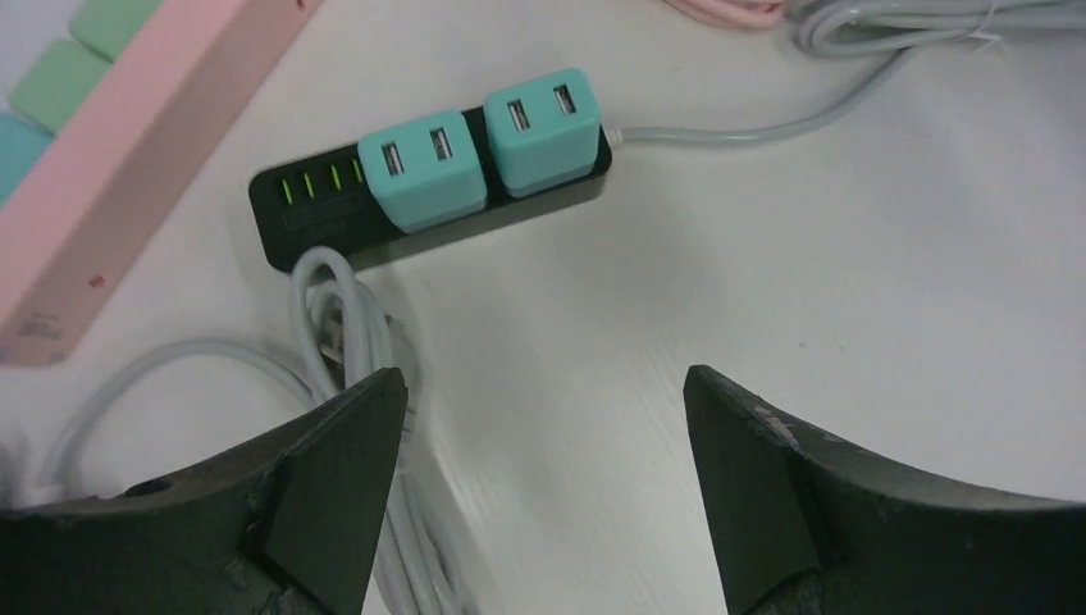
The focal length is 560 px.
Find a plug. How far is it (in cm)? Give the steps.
Location: (541, 114)
Opposite edges: (492, 150), (599, 114)
Size in pixels = √((599 − 492)² + (150 − 114)²) = 113 px
True size ≈ 4.1 cm
Depth = focal length × true size / size in pixels = 560 × 4.1 / 113 = 20.3 cm
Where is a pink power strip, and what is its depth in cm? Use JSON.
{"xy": [103, 186], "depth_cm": 22.2}
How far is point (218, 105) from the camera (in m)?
0.26
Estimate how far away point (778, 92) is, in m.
0.29
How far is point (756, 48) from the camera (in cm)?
29.4
